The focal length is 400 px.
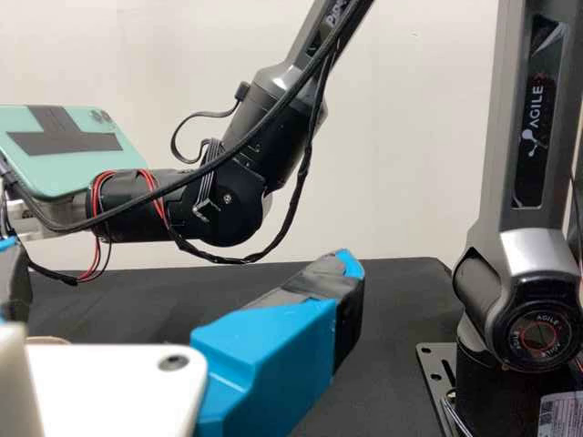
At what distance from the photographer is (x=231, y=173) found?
28.2cm

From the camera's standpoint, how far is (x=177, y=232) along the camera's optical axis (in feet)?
0.986

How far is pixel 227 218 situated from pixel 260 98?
0.087 m

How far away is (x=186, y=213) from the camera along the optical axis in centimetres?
29.2

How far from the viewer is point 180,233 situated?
0.301 meters

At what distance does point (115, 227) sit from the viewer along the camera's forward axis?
305mm

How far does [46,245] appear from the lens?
2.465 ft

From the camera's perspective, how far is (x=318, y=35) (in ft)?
0.864

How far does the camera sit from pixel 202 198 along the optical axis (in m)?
0.284

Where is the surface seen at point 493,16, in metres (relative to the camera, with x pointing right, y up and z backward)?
(0.307, 0.309, -0.613)

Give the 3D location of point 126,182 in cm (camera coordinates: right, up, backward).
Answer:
(-12.7, 2.8, -30.6)

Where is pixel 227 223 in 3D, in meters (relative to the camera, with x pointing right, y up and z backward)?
(-0.047, -0.003, -0.290)

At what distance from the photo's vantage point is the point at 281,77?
10.62 inches

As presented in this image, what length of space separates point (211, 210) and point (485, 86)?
54.8cm
